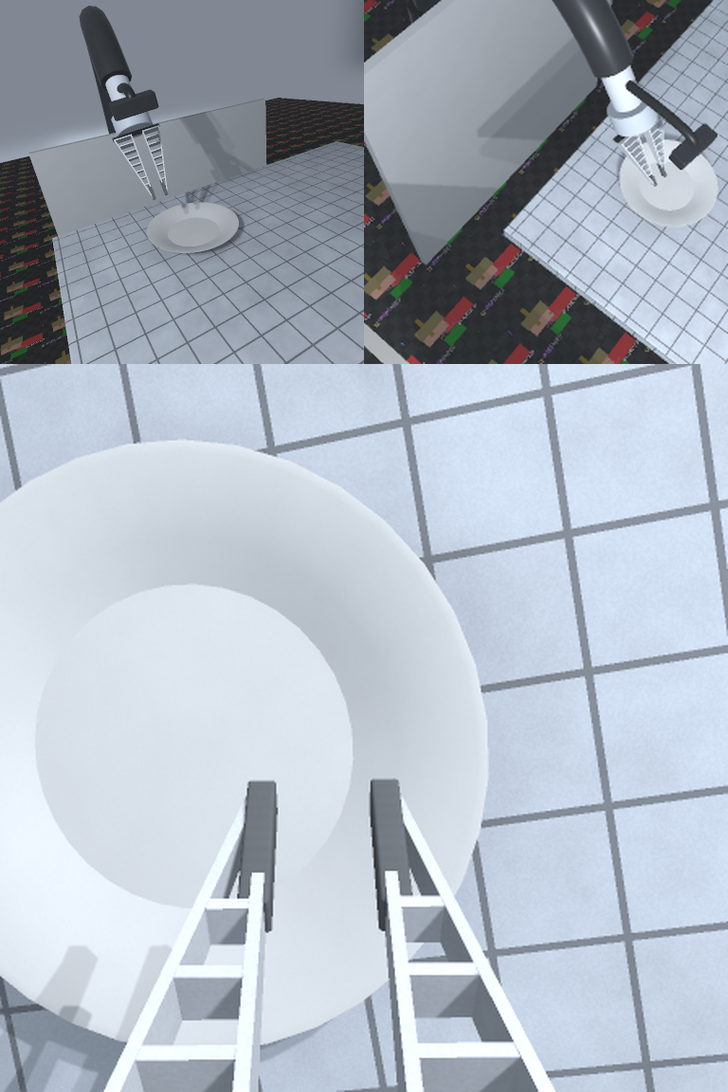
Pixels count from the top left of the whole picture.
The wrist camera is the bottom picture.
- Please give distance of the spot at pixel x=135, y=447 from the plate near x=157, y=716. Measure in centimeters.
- 7.7 cm
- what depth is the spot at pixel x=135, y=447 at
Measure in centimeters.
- 22.3 cm
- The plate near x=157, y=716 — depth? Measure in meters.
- 0.247 m
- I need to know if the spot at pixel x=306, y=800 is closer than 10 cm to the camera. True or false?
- false
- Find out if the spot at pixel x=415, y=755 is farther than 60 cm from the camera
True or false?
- false
